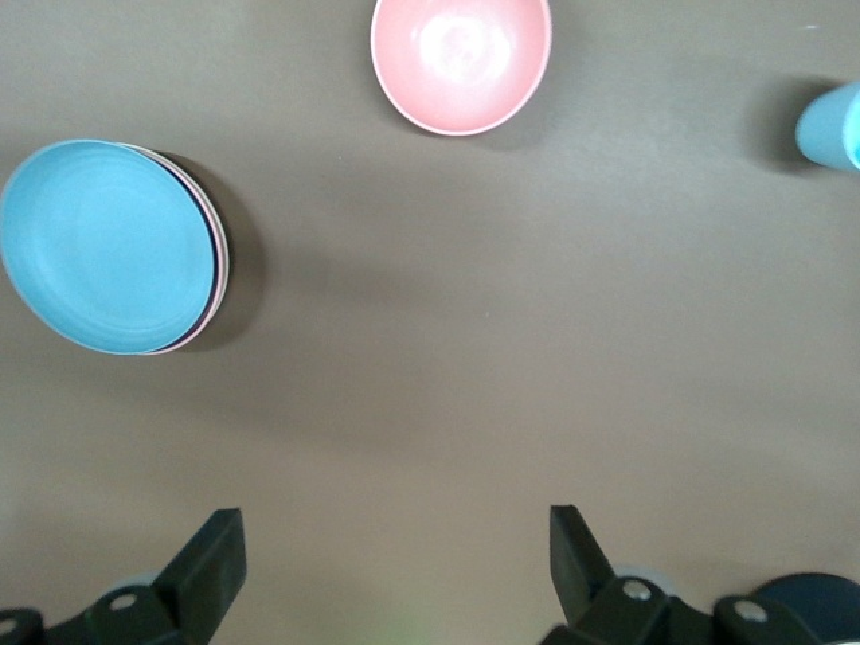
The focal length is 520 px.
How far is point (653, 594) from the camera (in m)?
0.10
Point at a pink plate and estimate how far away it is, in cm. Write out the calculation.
Pixel: (458, 63)
Edges: (375, 67), (544, 67)
Apparent span = 544 - 375 = 169 px
Real span: about 13.2 cm
Distance from the camera = focal length * real span / apparent span = 520 * 13.2 / 169 = 40.6 cm
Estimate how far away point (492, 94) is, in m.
0.43
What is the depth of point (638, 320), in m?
0.49
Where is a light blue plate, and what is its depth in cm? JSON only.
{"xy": [105, 242], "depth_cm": 49.3}
